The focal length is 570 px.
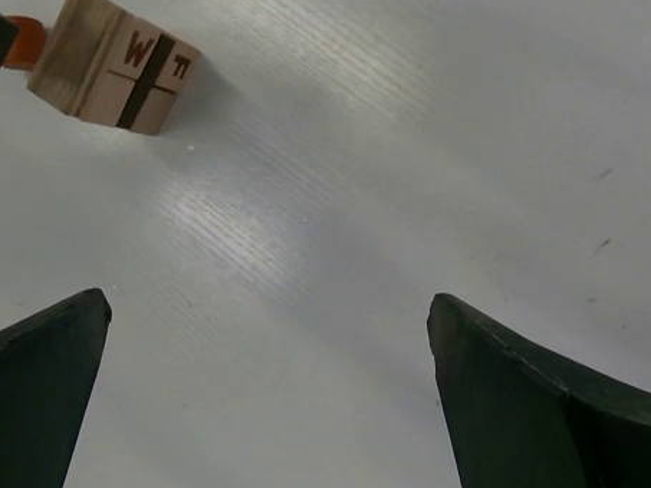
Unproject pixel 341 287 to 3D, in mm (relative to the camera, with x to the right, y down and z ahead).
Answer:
(9, 26, 336)

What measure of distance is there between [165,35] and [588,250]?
25.6 centimetres

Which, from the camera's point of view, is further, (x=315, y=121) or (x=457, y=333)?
(x=315, y=121)

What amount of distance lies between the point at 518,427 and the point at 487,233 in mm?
229

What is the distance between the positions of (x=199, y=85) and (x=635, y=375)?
0.971 feet

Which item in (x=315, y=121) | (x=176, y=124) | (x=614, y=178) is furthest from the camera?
(x=176, y=124)

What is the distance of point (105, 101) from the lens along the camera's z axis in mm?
294

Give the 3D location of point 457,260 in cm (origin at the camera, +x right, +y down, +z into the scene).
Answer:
(7.3, 0.9, 31.8)

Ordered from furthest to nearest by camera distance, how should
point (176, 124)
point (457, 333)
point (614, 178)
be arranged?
1. point (176, 124)
2. point (614, 178)
3. point (457, 333)

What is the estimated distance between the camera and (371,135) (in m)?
0.325

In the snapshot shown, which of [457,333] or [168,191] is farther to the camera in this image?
[168,191]

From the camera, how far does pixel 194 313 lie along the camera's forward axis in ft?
1.187

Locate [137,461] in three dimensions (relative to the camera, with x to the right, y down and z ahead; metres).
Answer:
(-0.130, 0.150, 0.382)

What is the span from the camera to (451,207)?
1.040 ft

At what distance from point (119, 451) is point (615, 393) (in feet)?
1.226

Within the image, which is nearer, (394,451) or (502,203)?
(502,203)

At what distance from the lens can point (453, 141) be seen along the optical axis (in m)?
0.314

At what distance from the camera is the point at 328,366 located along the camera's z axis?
1.123ft

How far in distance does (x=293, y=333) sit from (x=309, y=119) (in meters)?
0.129

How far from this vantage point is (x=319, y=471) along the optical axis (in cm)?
34.9

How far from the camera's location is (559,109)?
0.300 metres

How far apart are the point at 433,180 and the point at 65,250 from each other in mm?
254

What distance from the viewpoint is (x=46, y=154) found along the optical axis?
15.00 inches
